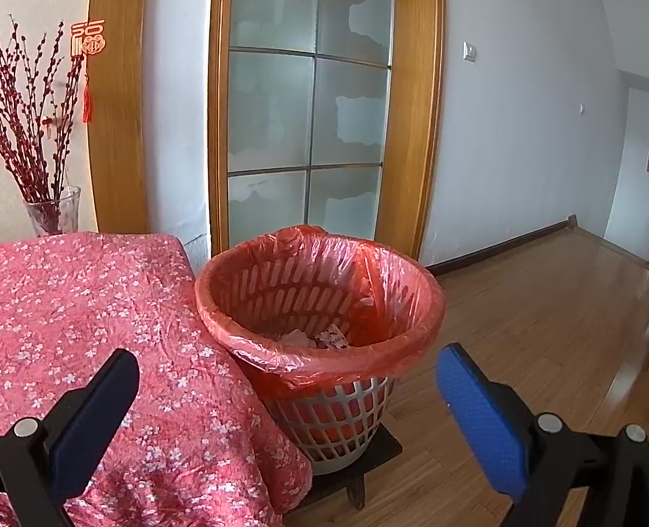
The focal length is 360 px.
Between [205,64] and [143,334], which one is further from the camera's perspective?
[205,64]

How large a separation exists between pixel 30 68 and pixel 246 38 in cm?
84.3

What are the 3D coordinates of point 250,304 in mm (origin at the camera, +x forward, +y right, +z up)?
(506, -106, -60)

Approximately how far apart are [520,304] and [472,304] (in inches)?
12.75

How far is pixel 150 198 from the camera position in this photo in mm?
992

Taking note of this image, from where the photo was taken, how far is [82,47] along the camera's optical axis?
1.323 ft

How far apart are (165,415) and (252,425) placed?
68 millimetres

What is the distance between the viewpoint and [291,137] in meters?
1.499

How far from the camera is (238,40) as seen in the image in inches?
46.48

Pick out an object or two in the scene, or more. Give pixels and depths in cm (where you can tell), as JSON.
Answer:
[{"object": "white slotted waste basket", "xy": [321, 328], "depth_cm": 58.3}, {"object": "glass door", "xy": [310, 90]}]

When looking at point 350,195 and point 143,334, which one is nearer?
point 143,334

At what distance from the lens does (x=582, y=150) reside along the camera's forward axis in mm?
2754

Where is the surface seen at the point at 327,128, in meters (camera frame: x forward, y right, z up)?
(1.575, 0.020, 0.621)

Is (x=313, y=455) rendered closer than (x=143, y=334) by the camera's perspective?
No

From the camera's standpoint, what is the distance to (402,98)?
5.201 feet

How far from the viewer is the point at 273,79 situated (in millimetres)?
1336

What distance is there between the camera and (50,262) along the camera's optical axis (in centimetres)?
40.4

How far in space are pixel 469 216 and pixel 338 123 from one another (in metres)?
0.955
